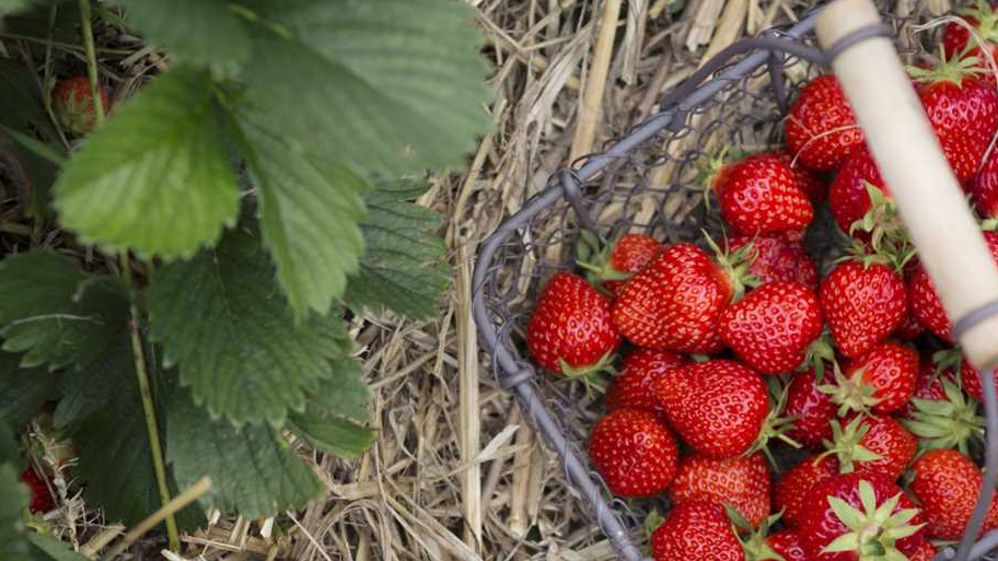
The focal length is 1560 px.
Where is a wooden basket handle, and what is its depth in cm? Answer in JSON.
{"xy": [923, 185], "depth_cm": 38.2}
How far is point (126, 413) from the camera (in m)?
0.416
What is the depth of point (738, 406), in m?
0.483
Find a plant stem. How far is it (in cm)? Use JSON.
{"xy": [159, 455], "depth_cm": 42.0}
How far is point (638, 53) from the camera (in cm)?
52.5
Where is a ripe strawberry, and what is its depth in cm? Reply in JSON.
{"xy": [856, 524], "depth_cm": 46.5}
